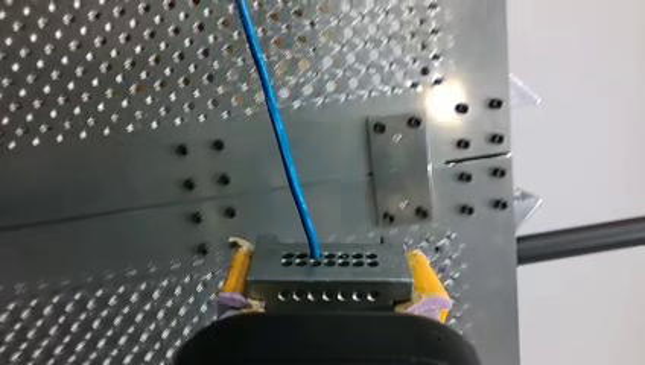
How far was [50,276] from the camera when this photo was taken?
411 mm

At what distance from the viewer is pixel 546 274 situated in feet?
1.526

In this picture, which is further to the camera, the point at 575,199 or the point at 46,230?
the point at 575,199

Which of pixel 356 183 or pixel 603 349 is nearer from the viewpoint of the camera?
pixel 356 183

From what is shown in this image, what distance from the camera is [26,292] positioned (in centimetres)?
41.3

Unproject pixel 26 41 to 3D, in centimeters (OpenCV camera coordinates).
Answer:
(-23.9, -12.3, 36.8)

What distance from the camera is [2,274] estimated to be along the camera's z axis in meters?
0.408

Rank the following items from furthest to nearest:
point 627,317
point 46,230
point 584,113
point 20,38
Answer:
point 627,317 > point 584,113 > point 46,230 > point 20,38

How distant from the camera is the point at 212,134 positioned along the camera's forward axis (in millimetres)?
391

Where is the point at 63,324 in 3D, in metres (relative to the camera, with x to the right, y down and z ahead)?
(-0.240, 0.119, 0.421)

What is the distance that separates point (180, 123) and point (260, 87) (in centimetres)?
7.5

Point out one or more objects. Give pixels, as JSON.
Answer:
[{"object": "grey connector block", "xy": [327, 282]}, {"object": "cable", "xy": [280, 143]}]

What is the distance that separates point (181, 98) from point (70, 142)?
101 millimetres

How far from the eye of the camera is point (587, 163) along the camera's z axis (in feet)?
1.466

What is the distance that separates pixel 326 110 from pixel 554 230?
0.266m

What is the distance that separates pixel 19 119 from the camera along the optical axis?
0.380 m

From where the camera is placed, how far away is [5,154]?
1.267 feet

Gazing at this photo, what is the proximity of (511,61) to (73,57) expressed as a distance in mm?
374
